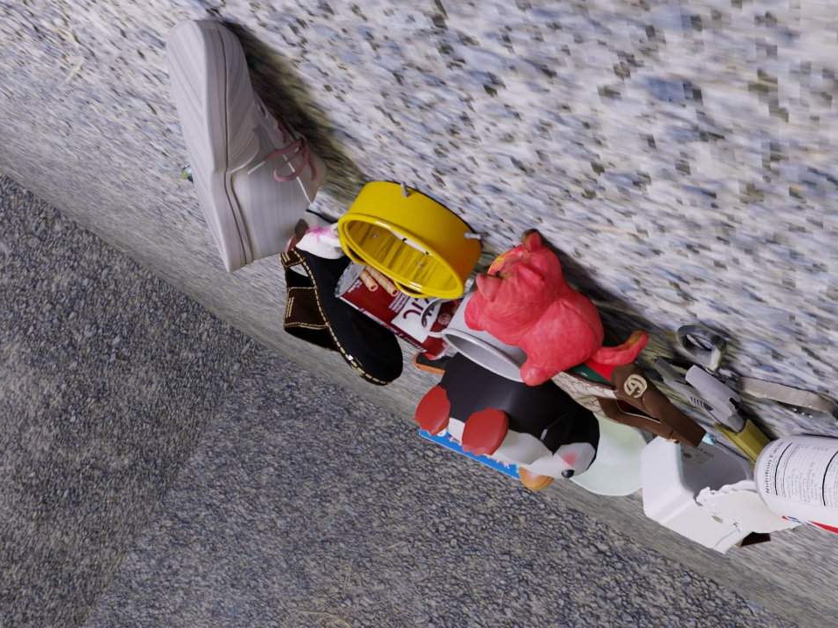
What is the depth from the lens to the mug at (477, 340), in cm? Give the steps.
Edge pixels: (458, 304), (521, 382)
Actual span parallel to the image plane ~ 8.7 cm
Apparent span = sqrt((521 - 458)**2 + (382 - 304)**2) = 100 px
Focal length ~ 800 px
Depth = focal length * actual span / apparent span = 800 * 8.7 / 100 = 69.6 cm
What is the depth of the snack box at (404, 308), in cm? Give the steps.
Edge pixels: (336, 286), (446, 327)
Actual span parallel to the image plane ~ 11.9 cm
Apparent span = sqrt((446 - 336)**2 + (327 - 286)**2) = 117 px
Depth = focal length * actual span / apparent span = 800 * 11.9 / 117 = 81.4 cm
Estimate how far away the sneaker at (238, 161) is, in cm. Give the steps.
Edge pixels: (189, 19), (282, 251)
Actual span parallel to the image plane ~ 18.4 cm
Apparent span = sqrt((282 - 189)**2 + (251 - 19)**2) = 250 px
Depth = focal length * actual span / apparent span = 800 * 18.4 / 250 = 58.9 cm
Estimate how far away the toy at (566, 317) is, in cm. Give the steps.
Edge pixels: (501, 253), (621, 365)
Actual span parallel to the image plane ~ 11.7 cm
Apparent span = sqrt((621 - 501)**2 + (365 - 253)**2) = 164 px
Depth = focal length * actual span / apparent span = 800 * 11.7 / 164 = 57.1 cm
